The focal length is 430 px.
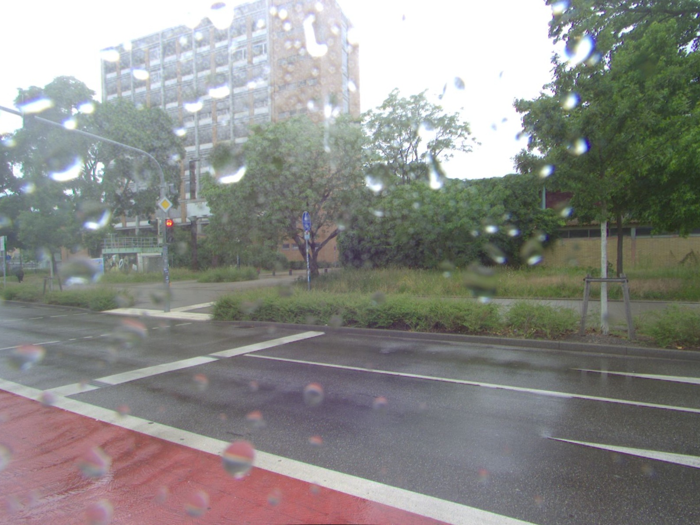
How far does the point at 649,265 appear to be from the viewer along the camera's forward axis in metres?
22.7

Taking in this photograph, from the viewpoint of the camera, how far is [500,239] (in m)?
26.3

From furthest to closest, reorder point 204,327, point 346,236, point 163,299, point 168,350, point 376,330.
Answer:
point 346,236 > point 163,299 > point 204,327 > point 376,330 > point 168,350

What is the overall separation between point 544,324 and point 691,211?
245 inches

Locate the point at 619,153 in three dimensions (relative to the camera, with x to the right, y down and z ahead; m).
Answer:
(4.78, -1.86, 7.96)

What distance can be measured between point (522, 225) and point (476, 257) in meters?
3.22

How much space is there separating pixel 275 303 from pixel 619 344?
7673 mm

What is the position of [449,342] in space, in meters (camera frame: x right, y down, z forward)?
(1.98, 1.54, 8.69)

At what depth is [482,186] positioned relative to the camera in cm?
2697

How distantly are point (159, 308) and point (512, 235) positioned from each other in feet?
65.1

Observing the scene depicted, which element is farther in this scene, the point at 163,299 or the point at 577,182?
the point at 163,299

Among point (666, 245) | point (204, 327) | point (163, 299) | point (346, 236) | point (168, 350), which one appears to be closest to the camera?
point (168, 350)

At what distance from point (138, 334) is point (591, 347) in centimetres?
947

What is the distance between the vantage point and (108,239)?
1570 inches

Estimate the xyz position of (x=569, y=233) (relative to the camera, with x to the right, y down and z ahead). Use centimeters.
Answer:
(1275, -163, 2585)

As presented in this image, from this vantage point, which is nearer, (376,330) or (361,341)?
(361,341)

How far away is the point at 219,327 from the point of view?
40.1 feet

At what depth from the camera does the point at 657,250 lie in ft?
80.0

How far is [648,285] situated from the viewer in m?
13.9

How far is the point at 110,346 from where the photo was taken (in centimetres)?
836

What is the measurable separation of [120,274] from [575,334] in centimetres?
3363

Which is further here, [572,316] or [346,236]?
[346,236]

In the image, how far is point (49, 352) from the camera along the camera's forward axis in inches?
306
